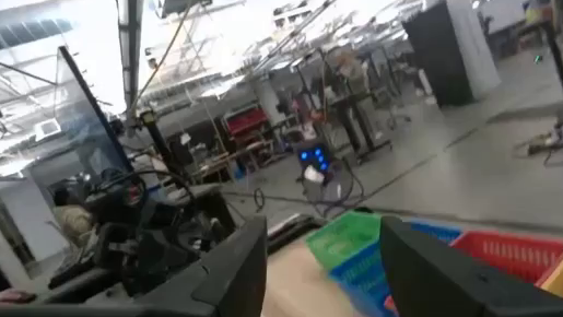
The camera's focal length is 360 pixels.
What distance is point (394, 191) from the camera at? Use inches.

~138.5 inches.

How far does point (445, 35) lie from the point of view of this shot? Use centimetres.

~478.1 centimetres.

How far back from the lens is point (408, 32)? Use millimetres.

~4969 millimetres.

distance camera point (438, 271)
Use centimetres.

~7.0 centimetres.

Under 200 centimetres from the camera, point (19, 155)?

No.

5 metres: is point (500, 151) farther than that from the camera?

No.

